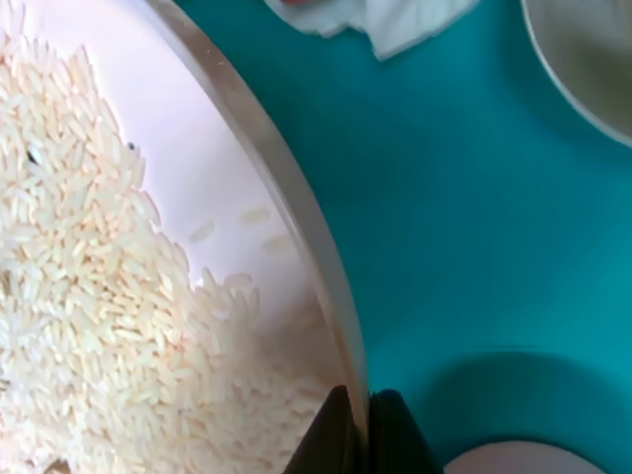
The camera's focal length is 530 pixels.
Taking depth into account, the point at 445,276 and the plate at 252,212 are six inches apart.
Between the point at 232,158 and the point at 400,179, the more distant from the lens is the point at 400,179.
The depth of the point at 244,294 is four inches.
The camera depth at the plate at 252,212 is three inches.
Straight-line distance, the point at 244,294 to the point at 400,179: six inches.
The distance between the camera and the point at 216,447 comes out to four inches.
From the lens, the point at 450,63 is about eight inches away.
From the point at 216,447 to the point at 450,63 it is seven inches.
